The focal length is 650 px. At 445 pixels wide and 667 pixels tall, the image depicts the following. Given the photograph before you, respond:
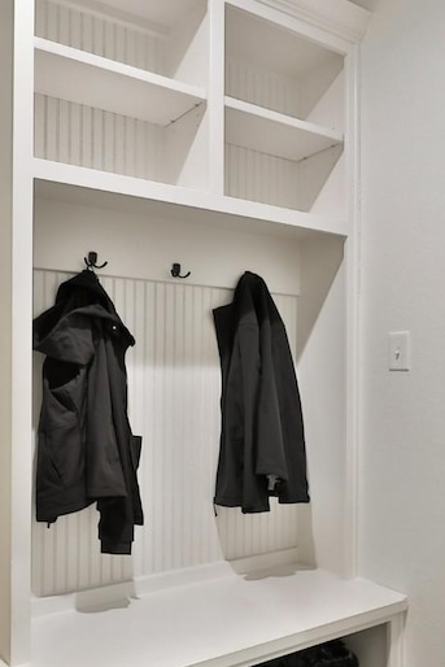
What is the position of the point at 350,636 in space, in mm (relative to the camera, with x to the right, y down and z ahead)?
(474, 1121, 2335)

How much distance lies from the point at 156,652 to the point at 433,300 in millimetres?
1358

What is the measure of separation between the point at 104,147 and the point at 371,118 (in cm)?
96

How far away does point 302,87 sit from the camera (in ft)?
8.73

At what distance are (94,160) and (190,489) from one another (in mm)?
1161

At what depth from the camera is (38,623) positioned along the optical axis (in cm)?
188

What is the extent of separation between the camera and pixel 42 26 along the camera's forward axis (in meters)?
2.07

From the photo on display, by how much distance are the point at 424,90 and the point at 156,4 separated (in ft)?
2.97

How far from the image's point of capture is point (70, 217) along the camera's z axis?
2062 millimetres

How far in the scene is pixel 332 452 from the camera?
7.88 feet

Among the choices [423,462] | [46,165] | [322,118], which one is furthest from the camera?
[322,118]

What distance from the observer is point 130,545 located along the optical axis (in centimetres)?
189

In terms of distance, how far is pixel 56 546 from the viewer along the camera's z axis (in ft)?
6.54

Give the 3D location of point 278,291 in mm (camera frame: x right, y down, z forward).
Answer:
(213, -155, 2550)

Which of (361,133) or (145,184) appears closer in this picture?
(145,184)

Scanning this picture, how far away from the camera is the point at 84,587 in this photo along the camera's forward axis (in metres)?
2.03

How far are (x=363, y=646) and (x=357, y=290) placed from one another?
50.4 inches

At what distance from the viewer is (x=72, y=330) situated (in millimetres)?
1922

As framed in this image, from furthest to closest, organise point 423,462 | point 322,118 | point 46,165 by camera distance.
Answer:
point 322,118
point 423,462
point 46,165

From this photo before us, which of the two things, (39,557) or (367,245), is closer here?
(39,557)

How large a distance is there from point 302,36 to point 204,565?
1.87 m

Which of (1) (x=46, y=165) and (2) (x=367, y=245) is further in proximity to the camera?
(2) (x=367, y=245)

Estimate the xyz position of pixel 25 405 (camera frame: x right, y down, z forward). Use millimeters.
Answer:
(-507, 188, 1651)
